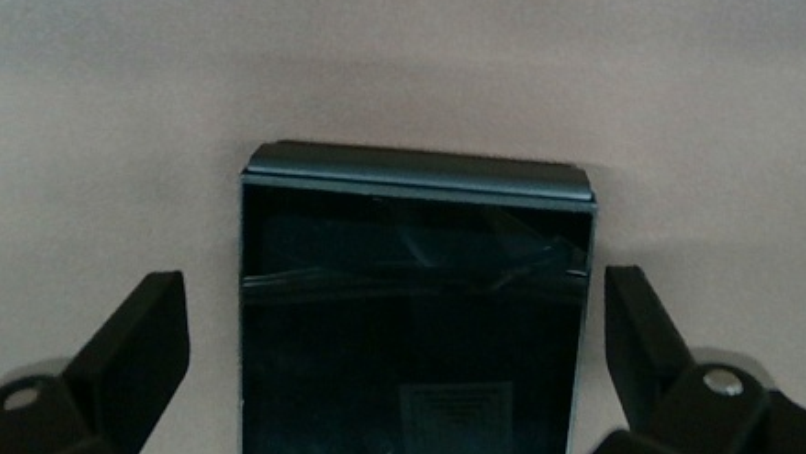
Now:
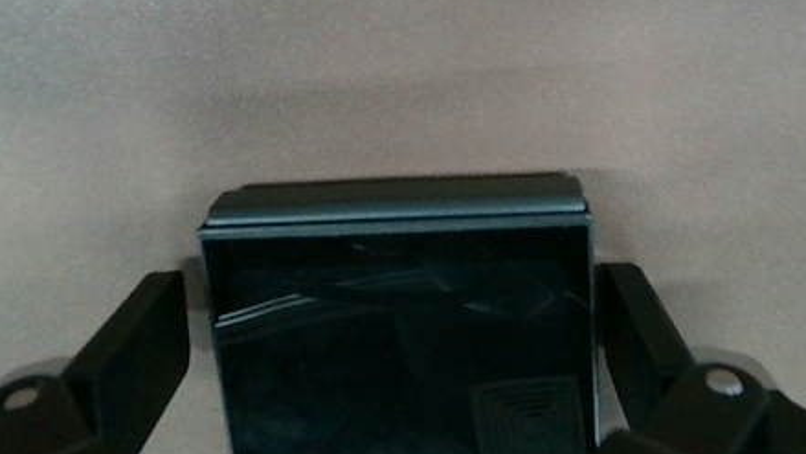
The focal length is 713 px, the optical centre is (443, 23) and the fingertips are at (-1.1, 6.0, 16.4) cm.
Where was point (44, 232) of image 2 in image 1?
[89, 161]
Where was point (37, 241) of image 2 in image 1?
[80, 170]
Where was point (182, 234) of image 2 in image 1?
[216, 178]
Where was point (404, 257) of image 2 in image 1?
[426, 224]
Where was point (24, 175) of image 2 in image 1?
[77, 105]
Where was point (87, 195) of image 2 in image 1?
[132, 131]
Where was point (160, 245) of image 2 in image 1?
[194, 185]
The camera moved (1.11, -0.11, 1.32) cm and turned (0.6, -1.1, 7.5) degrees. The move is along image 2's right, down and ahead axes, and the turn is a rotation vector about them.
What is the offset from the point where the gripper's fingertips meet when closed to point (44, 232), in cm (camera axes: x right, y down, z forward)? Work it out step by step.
In image 1: (89, 161)
Lens distortion: small
Without the rotation = (89, 161) rotated by (-0.6, 1.1, -7.5) degrees = (126, 211)
Shift in x = 126 - 44 = 82 px
Pixels from centre = 126 - 443 = -317 px
Depth = (focal length * move right - pixels from centre * move ahead) / shift = (713 * 1.11 - (-317) * 1.32) / 82 = (791.43 - (-418.44)) / 82 = 1209.87 / 82 = 14.8 cm
Right of the camera = (x - centre x) * depth / focal length = (44 - 443) * 14.8 / 713 = -8.3 cm
Down from the camera = (y - centre y) * depth / focal length = (232 - 23) * 14.8 / 713 = 4.3 cm
Offset = (right, down, depth) - fingertips = (-8.3, 4.3, 14.8) - (-1.1, 6.0, 16.4) = (-7.2, -1.7, -1.6) cm
Would closing now pinch that exact spot? no
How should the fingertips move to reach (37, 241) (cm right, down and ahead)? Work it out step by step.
In image 1: (80, 170)
Lens distortion: small
Without the rotation = (80, 170) rotated by (-0.6, 1.1, -7.5) degrees = (119, 221)
Shift in x = 119 - 37 = 82 px
Pixels from centre = 119 - 443 = -324 px
Depth = (focal length * move right - pixels from centre * move ahead) / shift = (713 * 1.11 - (-324) * 1.32) / 82 = (791.43 - (-427.68)) / 82 = 1219.11 / 82 = 14.9 cm
Right of the camera = (x - centre x) * depth / focal length = (37 - 443) * 14.9 / 713 = -8.5 cm
Down from the camera = (y - centre y) * depth / focal length = (241 - 23) * 14.9 / 713 = 4.6 cm
Offset = (right, down, depth) - fingertips = (-8.5, 4.6, 14.9) - (-1.1, 6.0, 16.4) = (-7.4, -1.4, -1.5) cm
Would closing now pinch that exact spot? no
